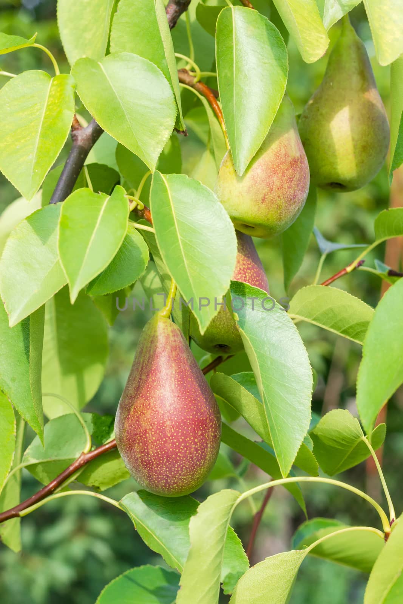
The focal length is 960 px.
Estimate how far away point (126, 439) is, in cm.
48.3
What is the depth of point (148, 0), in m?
0.487
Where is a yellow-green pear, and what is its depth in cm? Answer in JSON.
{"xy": [345, 120], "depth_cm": 55.8}
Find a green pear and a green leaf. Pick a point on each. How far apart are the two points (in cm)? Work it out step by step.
Green pear: pixel (167, 413), depth ≈ 47.3 cm
Green leaf: pixel (276, 368), depth ≈ 45.8 cm
Offset in the image plane ≈ 5.7 cm
Depth offset = 47.3 − 45.8 = 1.5 cm
Straight-line distance = √(offset in the image plane² + depth offset²) = √(5.7² + 1.5²) = 5.9 cm
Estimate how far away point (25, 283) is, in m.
0.434
